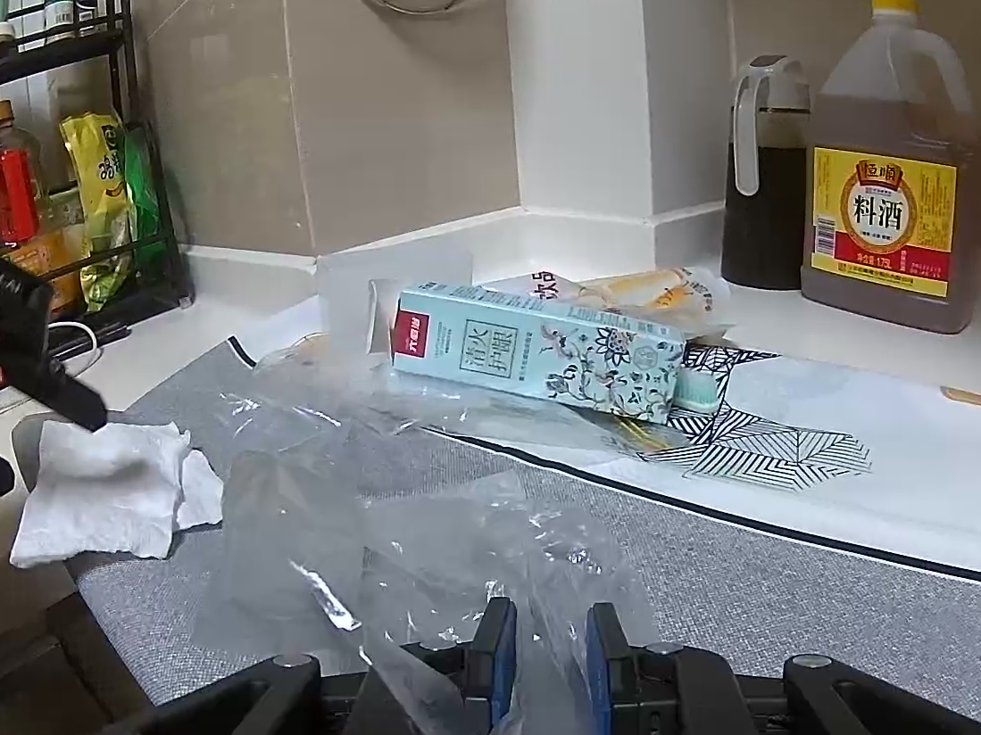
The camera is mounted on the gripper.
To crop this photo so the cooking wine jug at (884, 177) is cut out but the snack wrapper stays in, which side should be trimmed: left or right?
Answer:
right
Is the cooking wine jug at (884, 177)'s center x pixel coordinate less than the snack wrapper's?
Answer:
no
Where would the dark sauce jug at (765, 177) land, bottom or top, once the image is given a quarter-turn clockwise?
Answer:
bottom
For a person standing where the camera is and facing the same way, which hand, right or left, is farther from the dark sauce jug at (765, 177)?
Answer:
left
